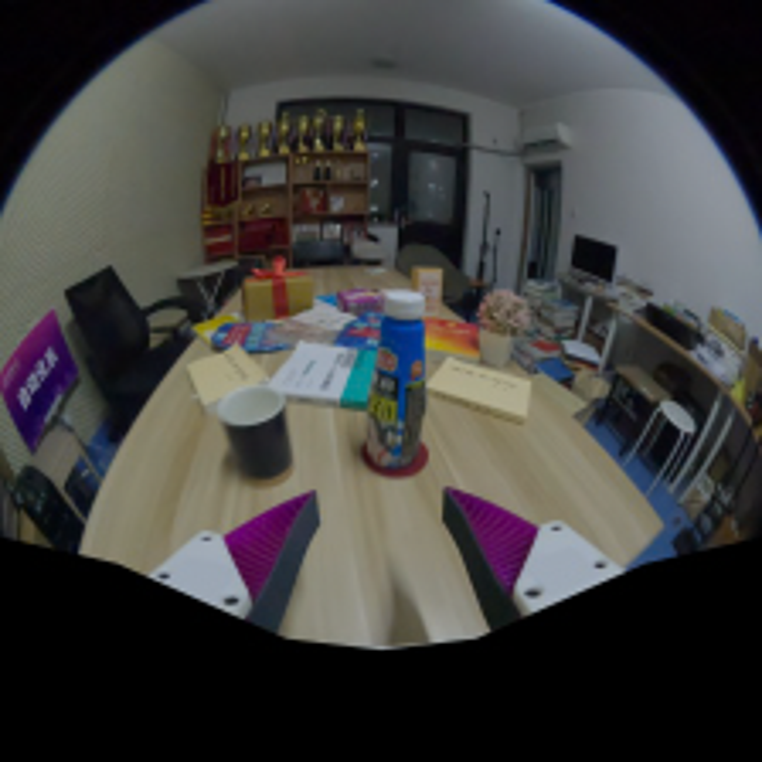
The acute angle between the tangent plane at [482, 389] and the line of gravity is 89 degrees.
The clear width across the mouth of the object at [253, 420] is 7 cm.
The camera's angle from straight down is 60 degrees.
